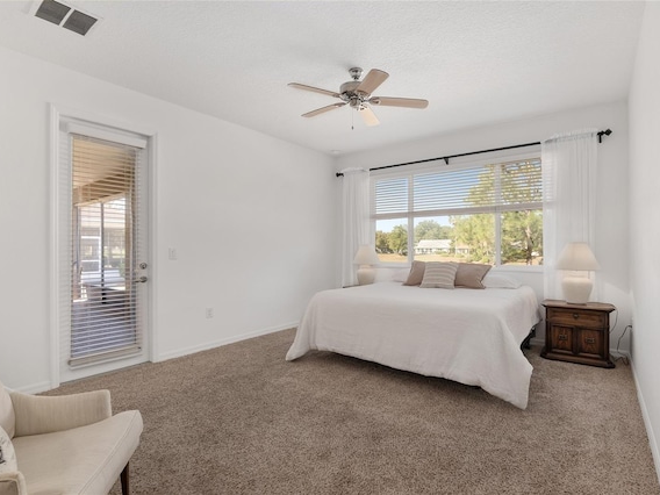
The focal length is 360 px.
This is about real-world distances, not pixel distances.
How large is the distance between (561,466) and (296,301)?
386 cm

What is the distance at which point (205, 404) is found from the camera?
2.58 meters

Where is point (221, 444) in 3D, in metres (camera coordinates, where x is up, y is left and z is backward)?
(-1.12, 0.61, -2.06)

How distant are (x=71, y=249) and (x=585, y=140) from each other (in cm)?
508

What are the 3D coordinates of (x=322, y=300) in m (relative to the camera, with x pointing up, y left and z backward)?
(-0.53, 0.07, -3.56)

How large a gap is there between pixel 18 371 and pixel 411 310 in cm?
309

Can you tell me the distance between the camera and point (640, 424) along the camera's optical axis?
2.12 meters

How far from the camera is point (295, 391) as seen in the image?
2.78 metres

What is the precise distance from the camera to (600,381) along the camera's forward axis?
281cm

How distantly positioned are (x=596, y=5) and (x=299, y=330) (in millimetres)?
3380

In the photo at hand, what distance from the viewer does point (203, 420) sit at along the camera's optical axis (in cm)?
236

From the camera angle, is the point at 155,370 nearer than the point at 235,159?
Yes

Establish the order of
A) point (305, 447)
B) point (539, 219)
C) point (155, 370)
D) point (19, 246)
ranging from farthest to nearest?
point (539, 219) > point (155, 370) > point (19, 246) > point (305, 447)

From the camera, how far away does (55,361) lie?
3.00 m

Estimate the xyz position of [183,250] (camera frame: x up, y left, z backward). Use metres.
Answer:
(-0.03, 1.57, -3.89)

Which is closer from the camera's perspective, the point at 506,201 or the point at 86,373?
the point at 86,373

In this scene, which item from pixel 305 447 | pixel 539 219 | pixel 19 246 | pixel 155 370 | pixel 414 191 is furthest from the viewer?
pixel 414 191

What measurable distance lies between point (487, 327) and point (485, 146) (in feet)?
8.97

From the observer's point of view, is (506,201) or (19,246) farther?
(506,201)

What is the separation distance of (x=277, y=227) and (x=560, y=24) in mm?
3665

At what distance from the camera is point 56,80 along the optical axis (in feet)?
9.93

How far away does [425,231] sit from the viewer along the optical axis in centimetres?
502

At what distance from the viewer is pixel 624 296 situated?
352 centimetres
